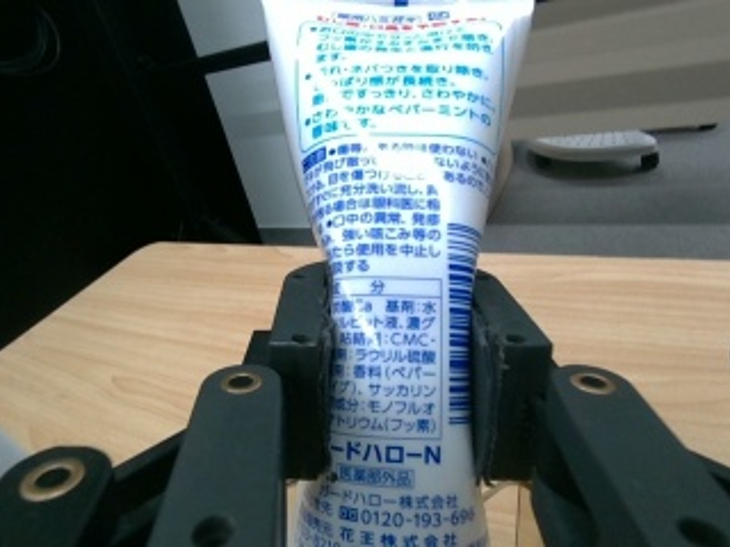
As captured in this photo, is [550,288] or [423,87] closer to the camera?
[423,87]

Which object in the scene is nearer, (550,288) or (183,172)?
(550,288)

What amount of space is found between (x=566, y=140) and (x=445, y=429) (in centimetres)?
172.8

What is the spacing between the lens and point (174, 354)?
1.174 feet

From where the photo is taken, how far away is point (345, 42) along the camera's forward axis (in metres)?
0.089

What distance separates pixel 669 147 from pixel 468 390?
1.895m

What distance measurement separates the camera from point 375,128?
3.40 inches

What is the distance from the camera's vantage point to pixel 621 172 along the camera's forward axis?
1.589 metres

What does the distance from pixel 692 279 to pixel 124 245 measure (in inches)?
54.03

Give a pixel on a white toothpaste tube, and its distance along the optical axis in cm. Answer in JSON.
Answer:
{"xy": [386, 229], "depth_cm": 8.5}

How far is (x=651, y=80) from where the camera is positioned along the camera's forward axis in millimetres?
1063

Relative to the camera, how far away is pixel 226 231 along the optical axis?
1.535 metres

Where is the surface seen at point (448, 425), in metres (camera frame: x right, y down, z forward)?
(0.013, 0.025, 0.081)

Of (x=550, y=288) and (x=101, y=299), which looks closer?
(x=550, y=288)

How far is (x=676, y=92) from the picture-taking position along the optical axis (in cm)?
105.6

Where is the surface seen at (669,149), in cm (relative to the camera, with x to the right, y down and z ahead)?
(98.0, -40.1, 163.1)

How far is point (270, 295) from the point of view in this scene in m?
0.397

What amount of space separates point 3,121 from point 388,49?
1.311 metres
